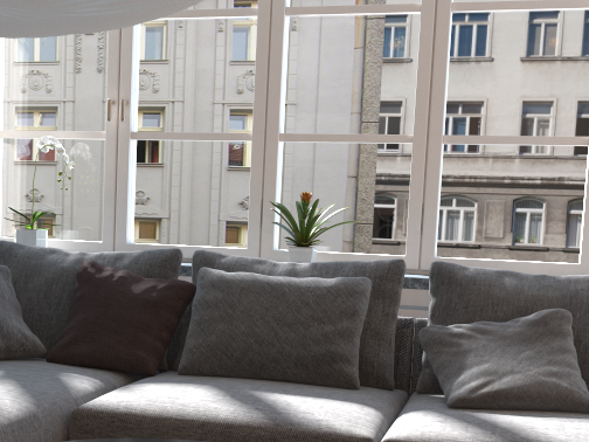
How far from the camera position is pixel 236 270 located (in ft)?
13.0

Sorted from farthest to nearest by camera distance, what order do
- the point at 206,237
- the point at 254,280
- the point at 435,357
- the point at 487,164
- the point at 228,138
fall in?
the point at 206,237
the point at 487,164
the point at 228,138
the point at 254,280
the point at 435,357

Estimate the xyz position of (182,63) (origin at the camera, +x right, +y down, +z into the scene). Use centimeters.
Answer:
(-674, -938, 6314)

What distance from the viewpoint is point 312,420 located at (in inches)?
120

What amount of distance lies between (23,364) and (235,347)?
0.79 metres

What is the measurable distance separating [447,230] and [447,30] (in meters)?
55.2

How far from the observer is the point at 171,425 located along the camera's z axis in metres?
3.05

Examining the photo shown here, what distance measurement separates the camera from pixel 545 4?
14.3ft

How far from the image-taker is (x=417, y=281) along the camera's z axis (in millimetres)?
4113

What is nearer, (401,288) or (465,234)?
(401,288)

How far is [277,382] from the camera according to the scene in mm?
3603

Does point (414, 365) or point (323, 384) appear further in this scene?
point (414, 365)

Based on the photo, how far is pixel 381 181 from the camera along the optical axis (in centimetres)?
6058

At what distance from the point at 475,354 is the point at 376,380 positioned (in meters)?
0.40

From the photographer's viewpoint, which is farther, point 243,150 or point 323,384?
point 243,150

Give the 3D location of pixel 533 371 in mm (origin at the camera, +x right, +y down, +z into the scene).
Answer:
(760, 483, 3370)

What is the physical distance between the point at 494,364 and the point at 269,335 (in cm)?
78

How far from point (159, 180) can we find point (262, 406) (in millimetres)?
60869

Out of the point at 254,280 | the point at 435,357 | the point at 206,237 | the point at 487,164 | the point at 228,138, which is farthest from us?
the point at 206,237

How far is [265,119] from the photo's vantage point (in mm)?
4583

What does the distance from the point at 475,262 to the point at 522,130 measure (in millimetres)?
54843

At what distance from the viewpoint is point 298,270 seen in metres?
3.94

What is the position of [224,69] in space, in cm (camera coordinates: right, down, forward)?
(-417, -889, 6248)
